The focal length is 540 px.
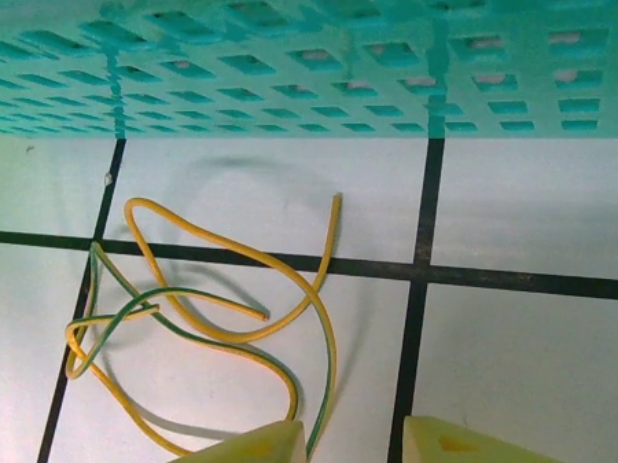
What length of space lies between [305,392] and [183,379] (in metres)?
0.035

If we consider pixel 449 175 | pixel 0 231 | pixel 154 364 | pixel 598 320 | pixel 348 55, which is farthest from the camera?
pixel 0 231

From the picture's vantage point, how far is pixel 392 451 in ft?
0.369

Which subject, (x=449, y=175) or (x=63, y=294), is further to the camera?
(x=63, y=294)

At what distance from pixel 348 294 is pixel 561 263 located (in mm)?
47

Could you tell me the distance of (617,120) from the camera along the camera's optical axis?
89 millimetres

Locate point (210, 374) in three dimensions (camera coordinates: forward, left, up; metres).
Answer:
(0.137, 0.024, -0.036)

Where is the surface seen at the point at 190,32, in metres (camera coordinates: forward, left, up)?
(0.068, 0.014, 0.024)

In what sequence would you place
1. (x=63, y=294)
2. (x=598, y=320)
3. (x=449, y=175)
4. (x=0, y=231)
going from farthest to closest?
(x=0, y=231), (x=63, y=294), (x=449, y=175), (x=598, y=320)

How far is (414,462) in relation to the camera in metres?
0.079

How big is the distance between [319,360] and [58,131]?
0.104 m

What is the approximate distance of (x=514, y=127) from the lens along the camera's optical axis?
0.103 m

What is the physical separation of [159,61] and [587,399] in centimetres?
9.5

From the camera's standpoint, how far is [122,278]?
15.7 centimetres

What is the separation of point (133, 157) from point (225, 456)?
0.115 meters

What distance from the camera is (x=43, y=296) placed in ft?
0.557

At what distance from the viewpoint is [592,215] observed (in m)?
0.107

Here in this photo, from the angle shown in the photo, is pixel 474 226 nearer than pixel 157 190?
Yes

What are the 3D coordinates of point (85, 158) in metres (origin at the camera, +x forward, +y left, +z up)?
(0.177, 0.071, 0.023)

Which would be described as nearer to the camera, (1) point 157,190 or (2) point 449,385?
(2) point 449,385

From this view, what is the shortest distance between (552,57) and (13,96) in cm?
10.4

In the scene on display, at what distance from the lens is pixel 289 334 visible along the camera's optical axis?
13.0 centimetres

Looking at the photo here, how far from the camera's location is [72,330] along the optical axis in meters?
0.157
